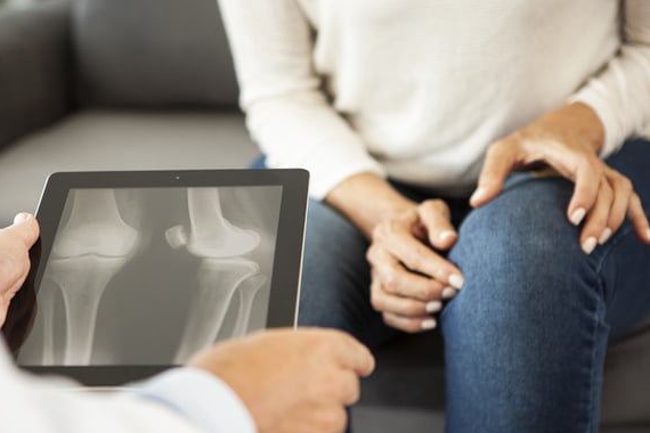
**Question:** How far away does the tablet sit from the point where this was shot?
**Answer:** 111.4 cm

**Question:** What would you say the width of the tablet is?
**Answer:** 15.1 cm

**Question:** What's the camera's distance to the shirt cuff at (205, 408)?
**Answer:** 84.9 cm

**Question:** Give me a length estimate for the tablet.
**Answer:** 25.0 cm

